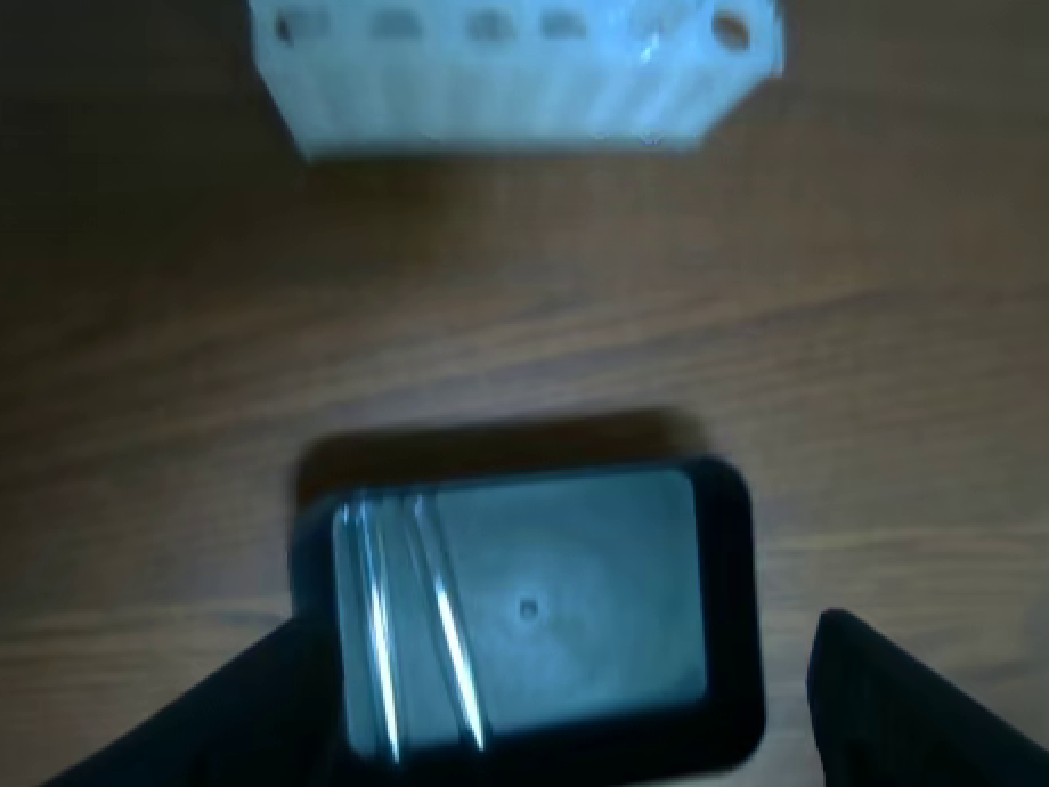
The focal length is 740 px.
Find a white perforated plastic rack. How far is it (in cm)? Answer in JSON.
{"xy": [420, 60], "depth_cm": 25.6}
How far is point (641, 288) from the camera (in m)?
0.347
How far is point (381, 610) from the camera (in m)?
0.314
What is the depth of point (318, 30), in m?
0.241
